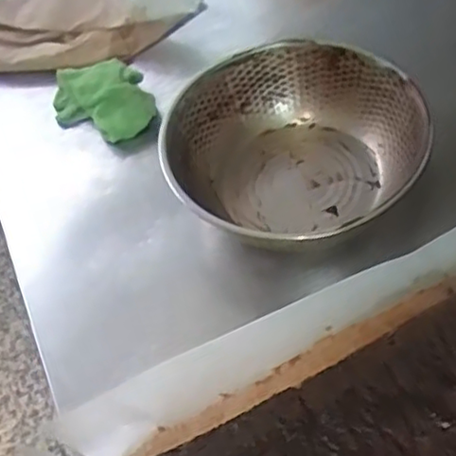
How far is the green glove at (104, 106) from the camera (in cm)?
74.8
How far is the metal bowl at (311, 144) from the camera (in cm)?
64.5
